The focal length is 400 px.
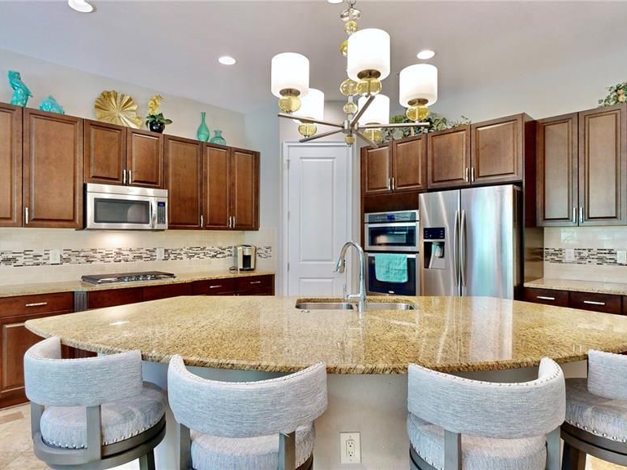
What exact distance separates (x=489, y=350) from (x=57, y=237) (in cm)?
357

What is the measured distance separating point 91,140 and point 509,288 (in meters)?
3.69

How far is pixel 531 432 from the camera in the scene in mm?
1034

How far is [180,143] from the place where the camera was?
4.00 metres

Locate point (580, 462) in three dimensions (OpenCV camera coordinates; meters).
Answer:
(0.98, 0.83, 1.46)

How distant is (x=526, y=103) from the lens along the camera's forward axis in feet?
12.6

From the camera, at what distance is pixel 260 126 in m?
4.81

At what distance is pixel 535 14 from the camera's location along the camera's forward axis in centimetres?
266

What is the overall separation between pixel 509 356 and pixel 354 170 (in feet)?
11.1

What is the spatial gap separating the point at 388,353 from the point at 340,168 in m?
3.37

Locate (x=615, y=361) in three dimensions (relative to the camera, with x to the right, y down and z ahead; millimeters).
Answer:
(931, 391, 1230)

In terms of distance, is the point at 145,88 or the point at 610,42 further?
the point at 145,88

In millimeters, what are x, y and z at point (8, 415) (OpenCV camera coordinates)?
(-2118, 1256, 2746)

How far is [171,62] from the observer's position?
3447 mm

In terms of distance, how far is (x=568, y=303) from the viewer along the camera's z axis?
9.94 ft

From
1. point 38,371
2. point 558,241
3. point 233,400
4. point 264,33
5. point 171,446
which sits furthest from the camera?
point 558,241

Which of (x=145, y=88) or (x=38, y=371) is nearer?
(x=38, y=371)

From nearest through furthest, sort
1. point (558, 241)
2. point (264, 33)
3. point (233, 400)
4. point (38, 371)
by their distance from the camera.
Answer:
point (233, 400) < point (38, 371) < point (264, 33) < point (558, 241)

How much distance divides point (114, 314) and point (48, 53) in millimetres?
2617

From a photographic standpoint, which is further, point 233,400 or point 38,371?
point 38,371

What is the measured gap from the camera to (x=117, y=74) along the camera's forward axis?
147 inches

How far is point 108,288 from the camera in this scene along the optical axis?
3.19 meters

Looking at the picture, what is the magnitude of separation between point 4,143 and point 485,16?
3.57 meters
